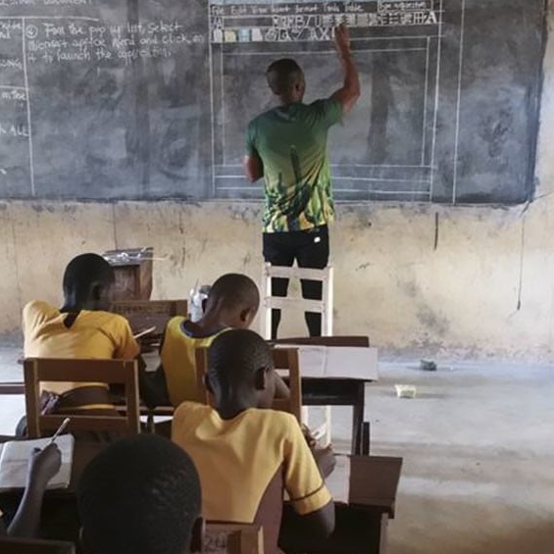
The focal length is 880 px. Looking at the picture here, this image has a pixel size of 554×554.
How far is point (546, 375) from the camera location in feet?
15.9

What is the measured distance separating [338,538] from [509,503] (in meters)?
1.45

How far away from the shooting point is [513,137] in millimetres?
4792

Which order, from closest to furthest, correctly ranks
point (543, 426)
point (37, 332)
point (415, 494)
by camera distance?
point (37, 332) → point (415, 494) → point (543, 426)

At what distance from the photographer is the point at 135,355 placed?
2.82m

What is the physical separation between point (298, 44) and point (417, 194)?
1064 millimetres

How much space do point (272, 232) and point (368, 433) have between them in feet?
4.89

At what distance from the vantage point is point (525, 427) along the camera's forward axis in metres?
4.10

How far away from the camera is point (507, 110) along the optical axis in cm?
476

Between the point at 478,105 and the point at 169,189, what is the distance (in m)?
1.83

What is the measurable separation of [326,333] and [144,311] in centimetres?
77

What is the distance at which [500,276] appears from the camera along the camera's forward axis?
195 inches

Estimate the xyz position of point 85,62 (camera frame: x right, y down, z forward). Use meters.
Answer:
(-1.11, -1.24, 5.11)

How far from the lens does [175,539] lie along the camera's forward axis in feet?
3.74

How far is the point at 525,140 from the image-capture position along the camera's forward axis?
4791mm

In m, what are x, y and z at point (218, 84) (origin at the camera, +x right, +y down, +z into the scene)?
(-0.33, -1.09, 5.01)

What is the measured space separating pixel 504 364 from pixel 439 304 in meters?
0.51

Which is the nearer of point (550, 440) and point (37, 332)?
point (37, 332)

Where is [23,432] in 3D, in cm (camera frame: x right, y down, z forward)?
(-79, 48, 272)

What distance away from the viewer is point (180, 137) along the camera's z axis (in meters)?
5.10

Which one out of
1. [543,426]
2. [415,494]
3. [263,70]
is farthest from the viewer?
[263,70]

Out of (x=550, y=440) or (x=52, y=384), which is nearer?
(x=52, y=384)

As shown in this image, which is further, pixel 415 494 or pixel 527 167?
pixel 527 167
